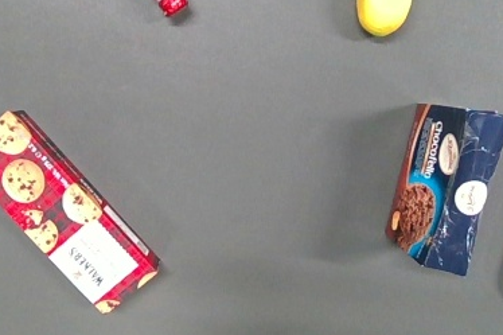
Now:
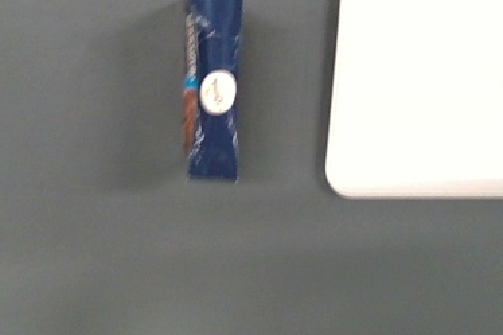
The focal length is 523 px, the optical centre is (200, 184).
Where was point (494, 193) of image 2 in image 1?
out of view
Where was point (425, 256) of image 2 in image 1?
out of view
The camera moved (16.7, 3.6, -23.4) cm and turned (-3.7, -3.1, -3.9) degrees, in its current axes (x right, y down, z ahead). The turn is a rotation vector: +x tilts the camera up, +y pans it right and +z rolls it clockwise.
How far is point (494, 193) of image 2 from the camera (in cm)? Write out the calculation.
Match in image 1: out of view, so can't triangulate
Estimated depth ≈ 54.5 cm
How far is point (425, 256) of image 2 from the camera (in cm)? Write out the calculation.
Match in image 1: out of view, so can't triangulate
Estimated depth ≈ 56.1 cm
